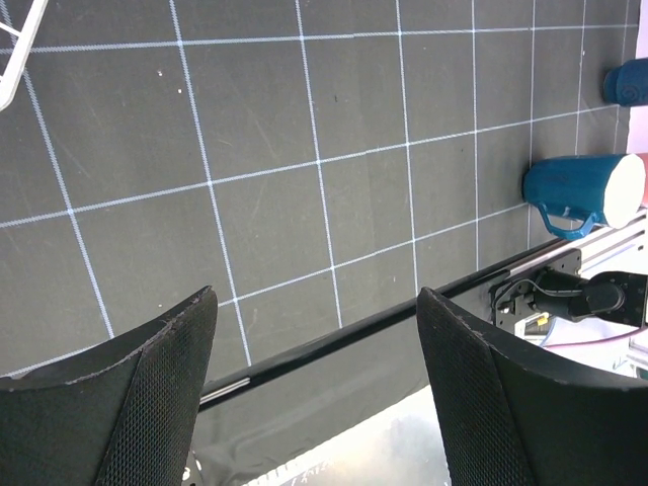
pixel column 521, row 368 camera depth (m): 0.07
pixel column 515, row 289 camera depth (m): 0.55
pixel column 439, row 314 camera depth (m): 0.12
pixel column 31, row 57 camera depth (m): 0.26
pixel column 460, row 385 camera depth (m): 0.10
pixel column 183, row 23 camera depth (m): 0.30
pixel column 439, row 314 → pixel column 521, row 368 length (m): 0.04
